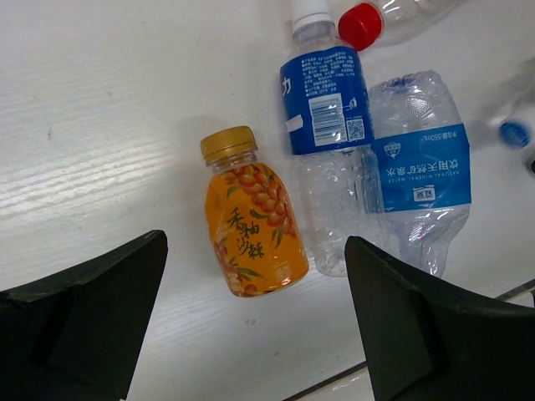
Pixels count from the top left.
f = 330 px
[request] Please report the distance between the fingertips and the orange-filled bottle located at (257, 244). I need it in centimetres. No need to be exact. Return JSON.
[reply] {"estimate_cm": 7}
